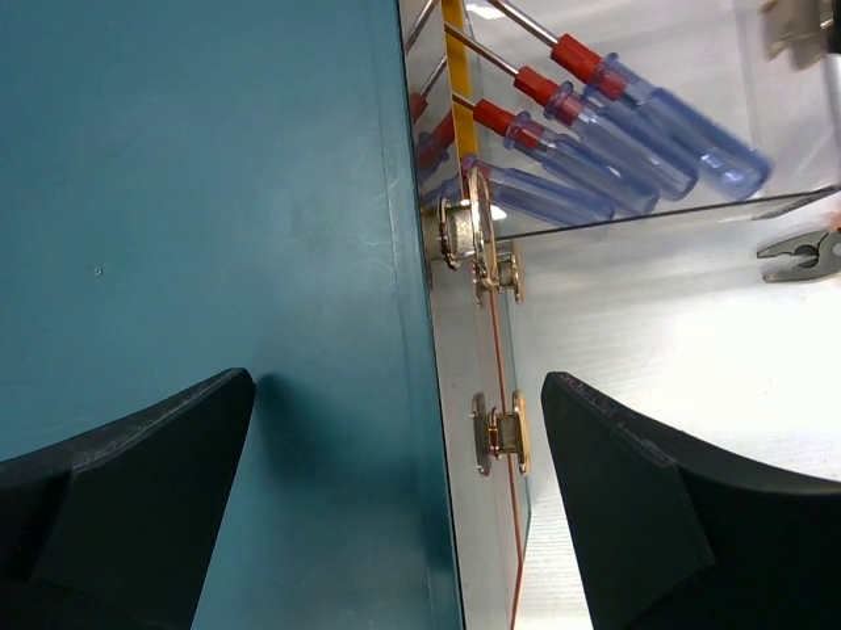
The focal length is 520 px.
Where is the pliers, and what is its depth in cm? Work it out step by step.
Position in the image: (804, 269)
Edge pixels: (797, 236), (810, 280)
Apparent size = sqrt((810 - 797)^2 + (280 - 236)^2) = 46 px
Real size ≈ 2.8 cm
Depth = focal length * real size / apparent size = 520 * 2.8 / 46 = 31.7 cm
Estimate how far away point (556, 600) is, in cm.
35.3
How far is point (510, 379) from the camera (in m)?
0.341
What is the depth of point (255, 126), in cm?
15.7
